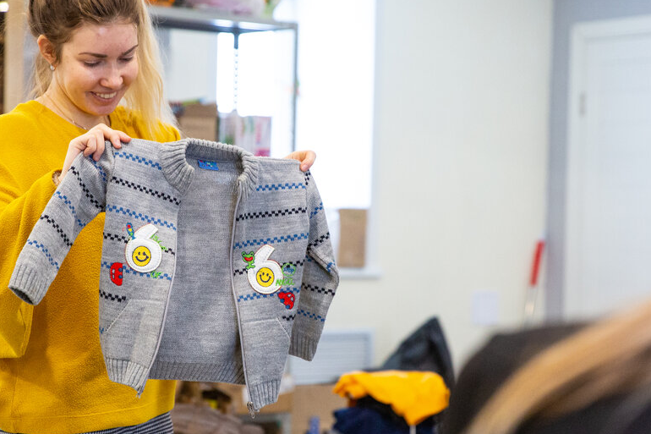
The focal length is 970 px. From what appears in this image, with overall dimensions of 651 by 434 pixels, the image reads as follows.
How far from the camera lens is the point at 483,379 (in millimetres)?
677

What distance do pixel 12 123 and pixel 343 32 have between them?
3.48 meters

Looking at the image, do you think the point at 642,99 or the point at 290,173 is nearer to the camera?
the point at 290,173

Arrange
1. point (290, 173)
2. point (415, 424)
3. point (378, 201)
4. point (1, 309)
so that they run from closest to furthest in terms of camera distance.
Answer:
point (1, 309) → point (290, 173) → point (415, 424) → point (378, 201)

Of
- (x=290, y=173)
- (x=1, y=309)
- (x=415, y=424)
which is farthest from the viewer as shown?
(x=415, y=424)

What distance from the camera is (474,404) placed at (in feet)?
2.23

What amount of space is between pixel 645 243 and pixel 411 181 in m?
1.23

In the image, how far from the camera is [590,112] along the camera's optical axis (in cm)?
520

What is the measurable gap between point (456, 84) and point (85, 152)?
3.83 m

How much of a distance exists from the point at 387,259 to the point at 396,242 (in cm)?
10

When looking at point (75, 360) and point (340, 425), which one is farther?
point (340, 425)

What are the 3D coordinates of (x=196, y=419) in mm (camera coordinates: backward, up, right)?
(-2772, -582, -371)

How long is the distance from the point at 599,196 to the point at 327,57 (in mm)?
1626

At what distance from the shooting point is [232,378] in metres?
1.57

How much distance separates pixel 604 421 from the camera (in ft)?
1.96

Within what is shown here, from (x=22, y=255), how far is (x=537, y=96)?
4.38 m

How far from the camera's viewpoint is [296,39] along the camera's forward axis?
3.49 meters

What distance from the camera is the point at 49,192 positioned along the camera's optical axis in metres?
1.39

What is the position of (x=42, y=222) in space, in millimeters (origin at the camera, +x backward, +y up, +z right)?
(-1334, -8, -391)

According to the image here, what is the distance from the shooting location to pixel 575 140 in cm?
525

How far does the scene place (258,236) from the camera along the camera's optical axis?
1607mm

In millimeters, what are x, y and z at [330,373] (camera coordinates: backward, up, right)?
(-4661, -754, 22)

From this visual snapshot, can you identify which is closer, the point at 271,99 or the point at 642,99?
the point at 271,99
